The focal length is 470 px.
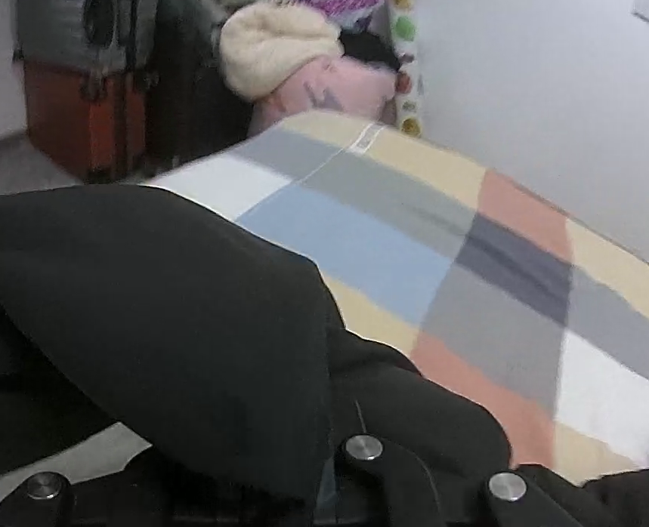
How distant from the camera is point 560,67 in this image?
1433 mm

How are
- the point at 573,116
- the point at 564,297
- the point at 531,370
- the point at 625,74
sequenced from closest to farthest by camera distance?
1. the point at 531,370
2. the point at 564,297
3. the point at 625,74
4. the point at 573,116

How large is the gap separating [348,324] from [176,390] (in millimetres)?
425

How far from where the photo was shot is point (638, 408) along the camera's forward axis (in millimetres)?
478

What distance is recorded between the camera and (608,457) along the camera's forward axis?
41.4 centimetres

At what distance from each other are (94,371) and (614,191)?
1.88m

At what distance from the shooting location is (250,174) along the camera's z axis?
2.329 ft

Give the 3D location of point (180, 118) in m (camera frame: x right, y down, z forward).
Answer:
(-0.508, -0.513, 1.540)

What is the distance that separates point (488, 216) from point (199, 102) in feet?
3.91

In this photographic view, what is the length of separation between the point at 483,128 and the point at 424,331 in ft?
4.67

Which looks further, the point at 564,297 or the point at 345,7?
the point at 345,7

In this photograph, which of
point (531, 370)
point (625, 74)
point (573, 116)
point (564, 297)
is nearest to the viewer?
point (531, 370)

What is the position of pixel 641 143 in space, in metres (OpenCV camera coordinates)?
(1.187, -0.415, 1.385)

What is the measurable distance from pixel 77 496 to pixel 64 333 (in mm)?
32

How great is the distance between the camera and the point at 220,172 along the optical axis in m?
0.70

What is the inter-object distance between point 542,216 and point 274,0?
1.25m

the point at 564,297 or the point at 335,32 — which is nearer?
the point at 564,297

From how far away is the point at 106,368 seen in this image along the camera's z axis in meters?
0.08

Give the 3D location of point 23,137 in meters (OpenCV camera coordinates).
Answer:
(-1.329, -0.551, 1.694)

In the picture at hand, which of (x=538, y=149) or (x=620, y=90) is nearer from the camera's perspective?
(x=620, y=90)

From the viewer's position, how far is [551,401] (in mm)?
468

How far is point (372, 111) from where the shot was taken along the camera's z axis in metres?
1.57

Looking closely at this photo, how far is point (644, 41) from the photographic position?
121.0 centimetres
